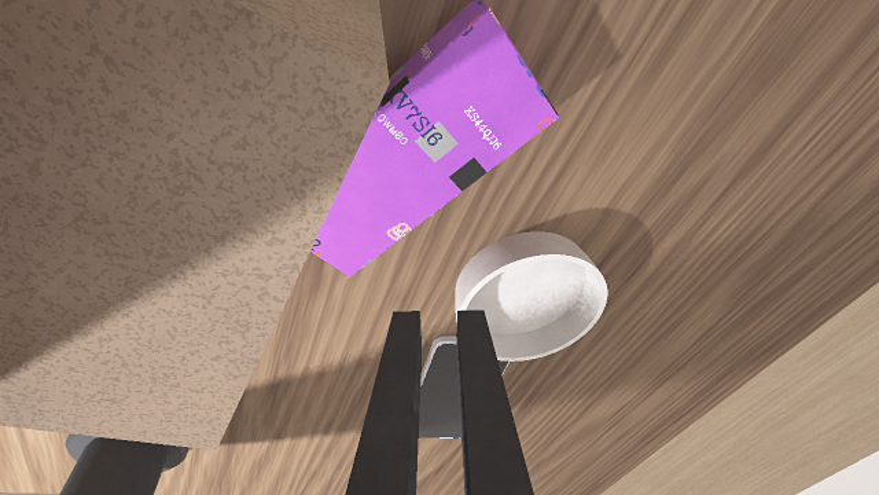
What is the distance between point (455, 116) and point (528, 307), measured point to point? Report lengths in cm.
18.0

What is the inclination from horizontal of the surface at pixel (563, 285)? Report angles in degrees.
0

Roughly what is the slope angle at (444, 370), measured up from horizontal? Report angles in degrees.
0

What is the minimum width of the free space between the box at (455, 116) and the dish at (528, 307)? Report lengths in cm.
6.1

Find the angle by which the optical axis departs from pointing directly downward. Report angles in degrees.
39

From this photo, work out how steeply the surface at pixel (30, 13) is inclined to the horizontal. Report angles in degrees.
0

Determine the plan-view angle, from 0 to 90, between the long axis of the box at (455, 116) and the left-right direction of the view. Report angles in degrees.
39

